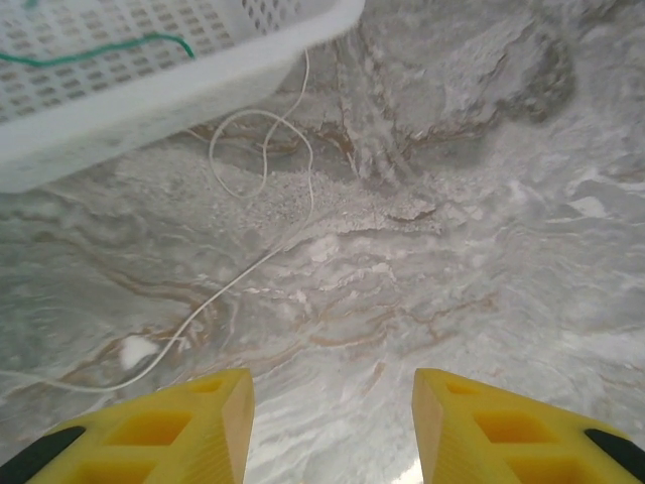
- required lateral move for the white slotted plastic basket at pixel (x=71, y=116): Left
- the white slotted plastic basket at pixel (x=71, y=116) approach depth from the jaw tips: 9 cm
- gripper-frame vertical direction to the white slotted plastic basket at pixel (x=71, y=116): Up
